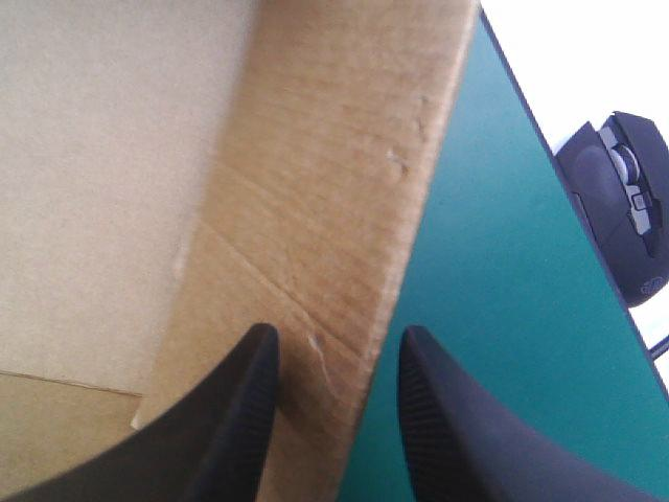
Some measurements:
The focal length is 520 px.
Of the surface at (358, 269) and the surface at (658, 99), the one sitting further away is the surface at (658, 99).
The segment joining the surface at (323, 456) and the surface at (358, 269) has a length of 0.042 m.
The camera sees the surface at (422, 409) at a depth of 0.096 m.
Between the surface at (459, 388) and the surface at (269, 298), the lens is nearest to the surface at (459, 388).
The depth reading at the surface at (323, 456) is 0.115 m.
